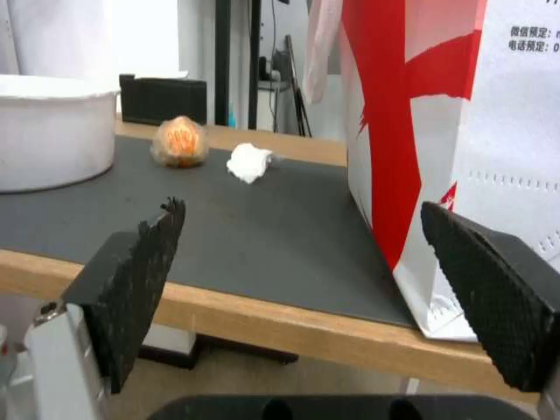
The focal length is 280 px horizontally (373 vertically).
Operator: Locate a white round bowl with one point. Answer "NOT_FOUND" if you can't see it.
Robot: (53, 131)
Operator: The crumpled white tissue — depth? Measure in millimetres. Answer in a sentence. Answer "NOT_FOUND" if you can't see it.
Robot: The distance from the camera to the crumpled white tissue comes out to 497 mm.
